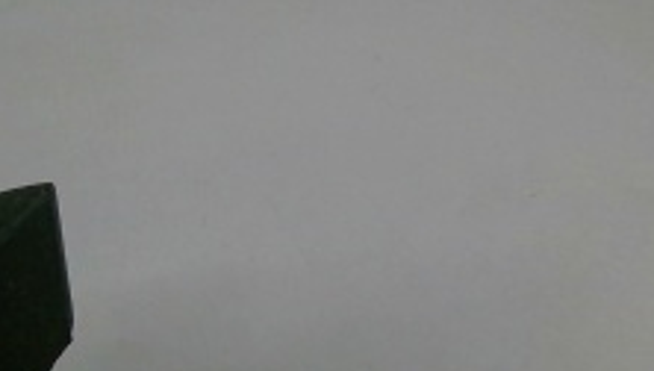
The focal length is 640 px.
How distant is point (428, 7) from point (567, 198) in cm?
10.8

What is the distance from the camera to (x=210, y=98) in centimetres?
21.4

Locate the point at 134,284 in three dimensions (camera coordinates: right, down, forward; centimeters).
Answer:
(-5.0, 2.5, 16.5)

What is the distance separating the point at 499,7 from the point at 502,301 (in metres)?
0.155

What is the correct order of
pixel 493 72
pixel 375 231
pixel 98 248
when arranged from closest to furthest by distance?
pixel 98 248 < pixel 375 231 < pixel 493 72

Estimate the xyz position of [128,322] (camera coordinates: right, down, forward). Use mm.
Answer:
(-49, 34, 158)

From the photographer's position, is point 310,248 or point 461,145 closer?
point 310,248

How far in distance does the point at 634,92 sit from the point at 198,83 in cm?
17.5

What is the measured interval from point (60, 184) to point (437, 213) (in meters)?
0.111

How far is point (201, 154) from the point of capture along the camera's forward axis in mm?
197

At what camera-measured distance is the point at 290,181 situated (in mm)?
197

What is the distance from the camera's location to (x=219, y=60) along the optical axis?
0.227 metres

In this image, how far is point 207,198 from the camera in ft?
0.612

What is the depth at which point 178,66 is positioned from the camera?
22.2 centimetres

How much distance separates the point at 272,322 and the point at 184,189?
49 mm

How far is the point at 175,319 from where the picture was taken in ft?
0.527

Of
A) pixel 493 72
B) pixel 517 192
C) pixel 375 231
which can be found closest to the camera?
pixel 375 231

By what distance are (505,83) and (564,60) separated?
37 millimetres

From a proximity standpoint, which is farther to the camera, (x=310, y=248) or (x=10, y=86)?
(x=10, y=86)

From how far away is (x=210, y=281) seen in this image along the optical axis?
0.556 ft

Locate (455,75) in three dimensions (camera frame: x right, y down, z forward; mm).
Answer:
(49, -43, 247)

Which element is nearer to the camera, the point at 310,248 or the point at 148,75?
the point at 310,248

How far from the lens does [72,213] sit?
17.6 cm
